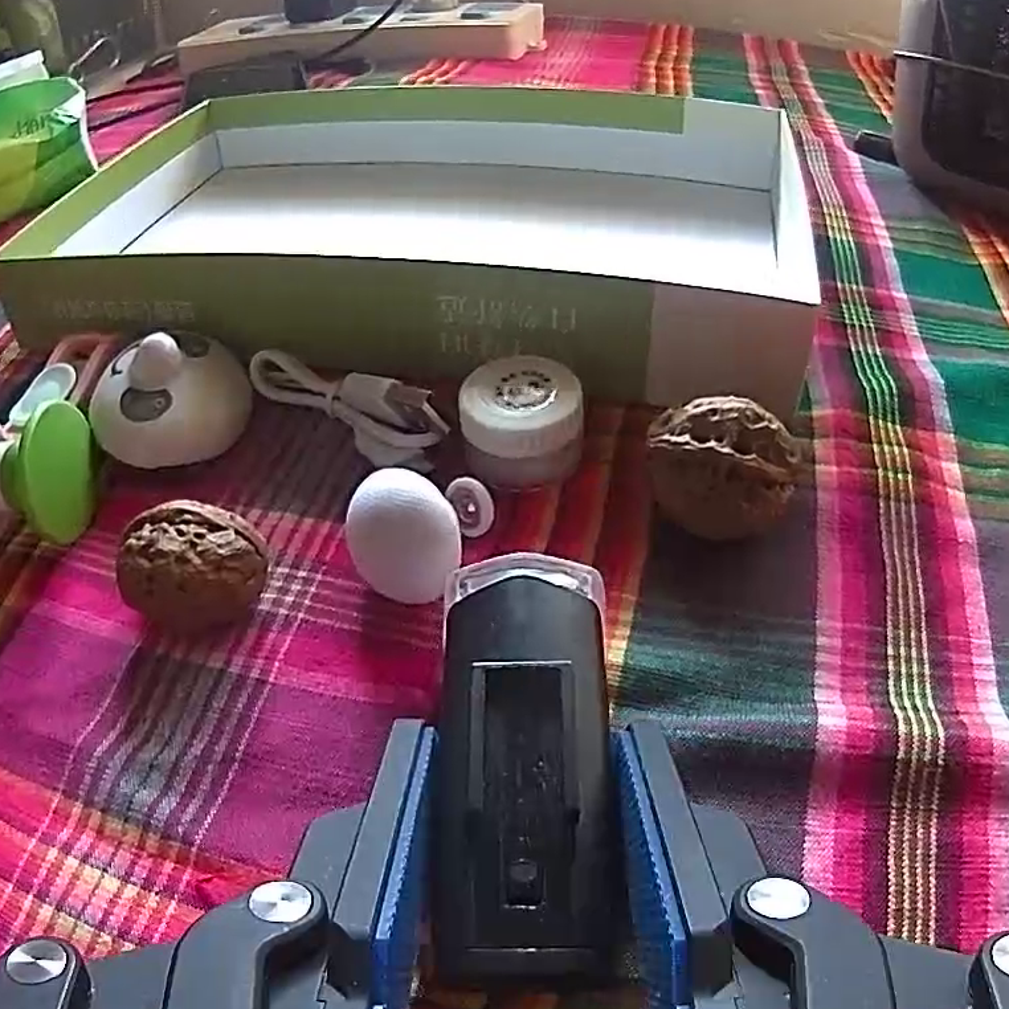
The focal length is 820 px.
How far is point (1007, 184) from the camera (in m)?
0.27
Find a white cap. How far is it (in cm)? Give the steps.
Position in the image: (519, 408)
Endpoints: (458, 407), (583, 407)
Apparent size = 583 - 458 = 125 px
True size: about 2.6 cm
Depth = focal length * true size / apparent size = 820 * 2.6 / 125 = 17.1 cm
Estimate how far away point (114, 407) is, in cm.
17.9
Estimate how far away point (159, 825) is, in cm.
12.7
